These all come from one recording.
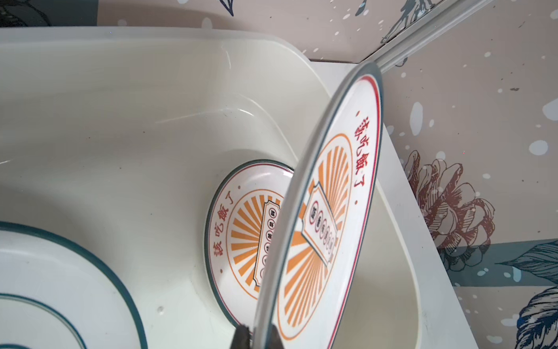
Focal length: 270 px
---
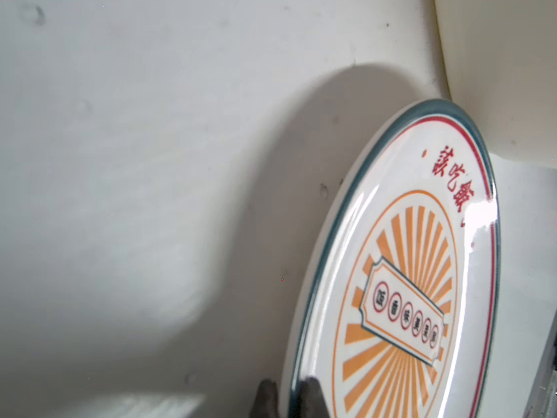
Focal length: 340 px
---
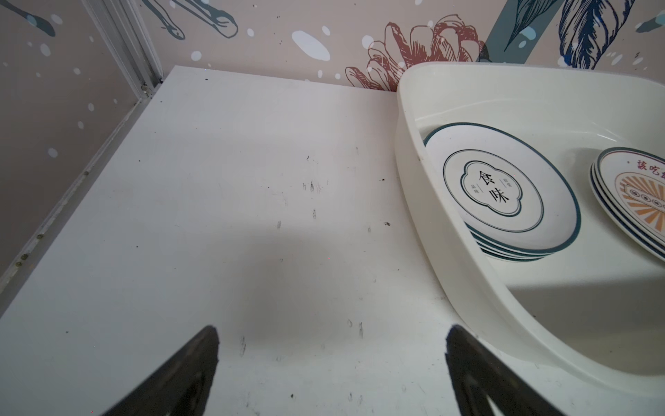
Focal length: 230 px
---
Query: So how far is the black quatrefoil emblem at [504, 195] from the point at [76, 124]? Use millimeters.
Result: around 537 mm
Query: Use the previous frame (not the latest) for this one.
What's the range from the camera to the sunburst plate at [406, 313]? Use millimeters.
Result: around 149 mm
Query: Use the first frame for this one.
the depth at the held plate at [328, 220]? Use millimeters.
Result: around 151 mm
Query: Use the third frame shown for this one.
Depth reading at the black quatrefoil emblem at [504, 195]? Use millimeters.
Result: around 275 mm
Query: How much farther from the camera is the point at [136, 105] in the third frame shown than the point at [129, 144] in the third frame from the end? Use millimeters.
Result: 169 mm
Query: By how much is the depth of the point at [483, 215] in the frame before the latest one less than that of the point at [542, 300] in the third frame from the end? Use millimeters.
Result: 358 mm
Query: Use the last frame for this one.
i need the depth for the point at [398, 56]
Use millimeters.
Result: around 391 mm
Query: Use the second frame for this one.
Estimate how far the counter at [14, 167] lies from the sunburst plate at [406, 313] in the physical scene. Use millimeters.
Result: around 144 mm
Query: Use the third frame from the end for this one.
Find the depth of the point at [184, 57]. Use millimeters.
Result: around 201 mm
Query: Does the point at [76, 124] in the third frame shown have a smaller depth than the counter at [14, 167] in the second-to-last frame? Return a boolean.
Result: false
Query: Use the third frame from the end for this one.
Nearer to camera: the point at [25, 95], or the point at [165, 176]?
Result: the point at [25, 95]
